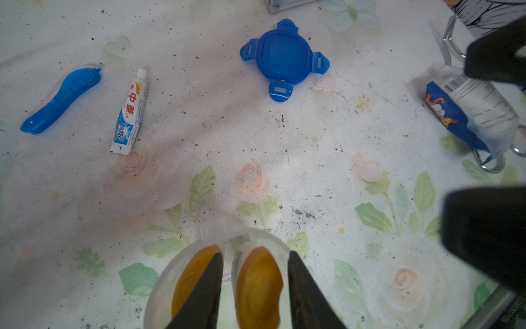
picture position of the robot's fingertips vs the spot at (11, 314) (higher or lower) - Higher.
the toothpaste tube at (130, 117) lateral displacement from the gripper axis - Left: 15.9 centimeters.
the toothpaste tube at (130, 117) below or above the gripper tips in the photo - Above.
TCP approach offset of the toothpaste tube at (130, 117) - 16.7 centimeters.
